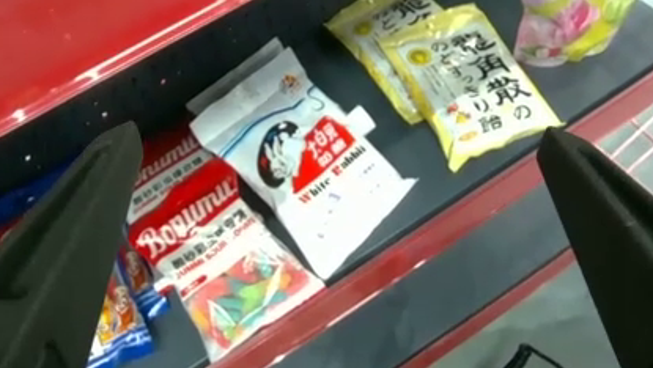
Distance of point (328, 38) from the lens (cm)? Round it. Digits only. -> 65
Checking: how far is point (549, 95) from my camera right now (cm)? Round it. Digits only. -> 59
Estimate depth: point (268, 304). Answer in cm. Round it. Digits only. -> 50
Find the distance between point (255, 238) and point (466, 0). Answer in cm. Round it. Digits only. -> 41
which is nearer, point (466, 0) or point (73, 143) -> point (73, 143)
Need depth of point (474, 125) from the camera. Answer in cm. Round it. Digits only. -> 55
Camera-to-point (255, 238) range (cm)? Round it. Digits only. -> 51
